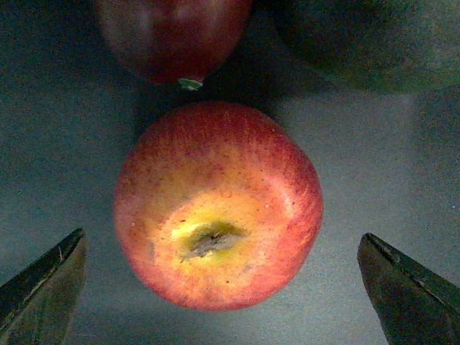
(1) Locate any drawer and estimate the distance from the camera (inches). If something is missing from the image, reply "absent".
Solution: absent
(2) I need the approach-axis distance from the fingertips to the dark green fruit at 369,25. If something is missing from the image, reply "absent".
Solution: 1.0in
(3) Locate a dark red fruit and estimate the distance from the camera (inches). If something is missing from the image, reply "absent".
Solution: 171,20, 3.9in
